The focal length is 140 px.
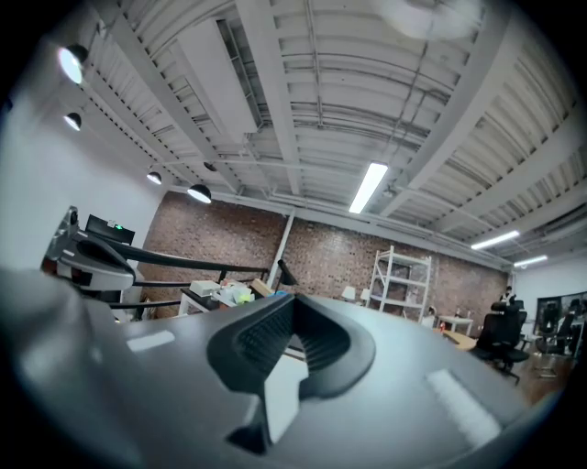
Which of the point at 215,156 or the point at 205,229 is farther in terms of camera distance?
the point at 205,229

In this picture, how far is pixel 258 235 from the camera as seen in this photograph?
3.412 meters

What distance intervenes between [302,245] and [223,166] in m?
2.720

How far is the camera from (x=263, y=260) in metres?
3.189

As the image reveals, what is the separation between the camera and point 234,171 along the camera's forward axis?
3.331 m

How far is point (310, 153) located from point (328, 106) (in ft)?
2.821

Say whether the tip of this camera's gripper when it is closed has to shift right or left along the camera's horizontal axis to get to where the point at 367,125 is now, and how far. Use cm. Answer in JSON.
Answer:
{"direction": "right", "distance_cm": 90.6}

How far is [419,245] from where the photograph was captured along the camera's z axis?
2.695m

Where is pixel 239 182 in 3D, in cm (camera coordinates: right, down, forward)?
(-159.8, -137.2, 379.3)

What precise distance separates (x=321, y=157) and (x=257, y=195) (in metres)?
2.321

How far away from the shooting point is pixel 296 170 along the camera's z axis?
7.961 feet

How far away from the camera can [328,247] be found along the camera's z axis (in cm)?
307.0

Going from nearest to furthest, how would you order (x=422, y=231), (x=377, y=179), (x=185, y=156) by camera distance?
(x=377, y=179) → (x=422, y=231) → (x=185, y=156)

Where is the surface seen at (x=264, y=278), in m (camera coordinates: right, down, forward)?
(-0.681, 1.116, 3.033)

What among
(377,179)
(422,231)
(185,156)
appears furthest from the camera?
(185,156)

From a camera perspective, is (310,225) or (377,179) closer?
(377,179)

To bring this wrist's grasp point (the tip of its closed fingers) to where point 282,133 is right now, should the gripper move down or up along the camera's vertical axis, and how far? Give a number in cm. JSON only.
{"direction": "up", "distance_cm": 129.9}

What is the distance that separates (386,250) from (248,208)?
12.134 ft

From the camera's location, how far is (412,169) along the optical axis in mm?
1497

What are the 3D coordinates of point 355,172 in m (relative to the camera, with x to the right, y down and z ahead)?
(1.060, -0.987, 2.192)

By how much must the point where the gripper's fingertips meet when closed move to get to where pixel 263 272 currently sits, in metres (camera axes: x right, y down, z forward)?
(-0.655, 0.880, 2.769)

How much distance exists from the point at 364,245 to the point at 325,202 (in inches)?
53.20

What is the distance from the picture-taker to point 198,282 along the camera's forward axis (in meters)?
0.990

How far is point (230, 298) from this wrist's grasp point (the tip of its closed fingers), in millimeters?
985

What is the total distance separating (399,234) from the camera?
286.7cm

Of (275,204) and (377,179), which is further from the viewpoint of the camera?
(275,204)

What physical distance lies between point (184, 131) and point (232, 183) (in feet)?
6.015
